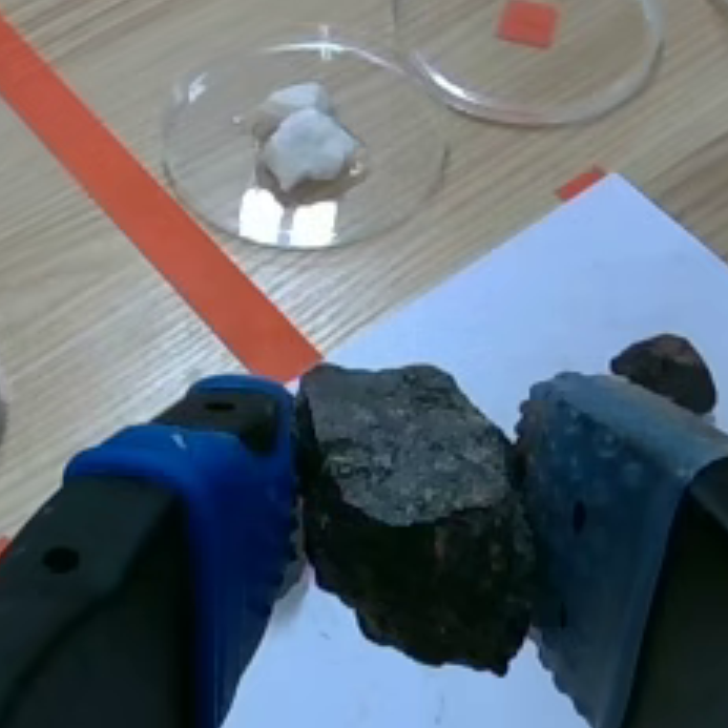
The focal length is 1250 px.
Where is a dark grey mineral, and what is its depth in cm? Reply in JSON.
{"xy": [420, 537], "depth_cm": 12.3}
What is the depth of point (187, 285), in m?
0.369
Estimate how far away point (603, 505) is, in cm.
11.8
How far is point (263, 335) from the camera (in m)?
0.359
